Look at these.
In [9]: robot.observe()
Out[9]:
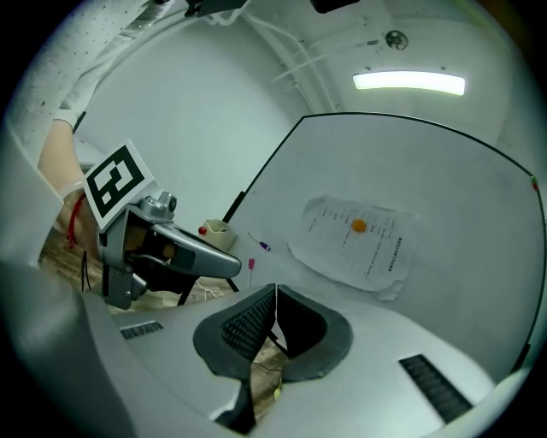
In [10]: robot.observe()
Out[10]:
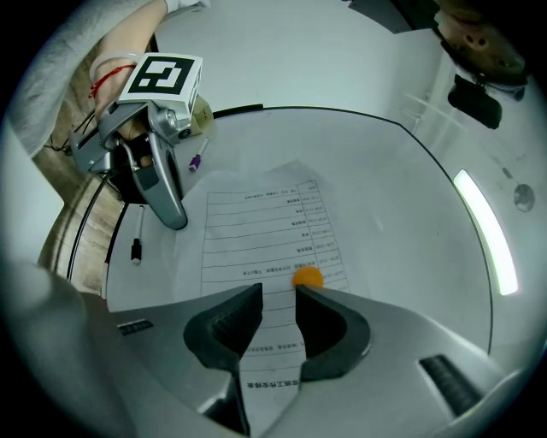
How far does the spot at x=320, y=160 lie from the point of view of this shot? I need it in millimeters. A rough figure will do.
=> 207mm.
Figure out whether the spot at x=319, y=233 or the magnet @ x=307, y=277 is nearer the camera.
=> The magnet @ x=307, y=277.
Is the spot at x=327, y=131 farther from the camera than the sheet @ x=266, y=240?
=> Yes.
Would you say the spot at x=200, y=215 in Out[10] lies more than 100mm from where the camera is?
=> Yes.
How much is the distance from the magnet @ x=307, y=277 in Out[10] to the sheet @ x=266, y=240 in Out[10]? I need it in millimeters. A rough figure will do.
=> 60mm.
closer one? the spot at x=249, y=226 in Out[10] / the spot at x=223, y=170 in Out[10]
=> The spot at x=249, y=226 in Out[10].
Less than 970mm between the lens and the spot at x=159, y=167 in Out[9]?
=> No.
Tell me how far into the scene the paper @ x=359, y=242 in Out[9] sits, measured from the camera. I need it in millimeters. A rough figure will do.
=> 276mm.
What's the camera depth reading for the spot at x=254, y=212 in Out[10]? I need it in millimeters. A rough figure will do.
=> 161mm.
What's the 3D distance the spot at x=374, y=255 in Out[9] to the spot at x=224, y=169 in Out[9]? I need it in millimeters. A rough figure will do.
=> 2000mm.
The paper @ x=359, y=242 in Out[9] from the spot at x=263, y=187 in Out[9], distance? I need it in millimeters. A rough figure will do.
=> 435mm.
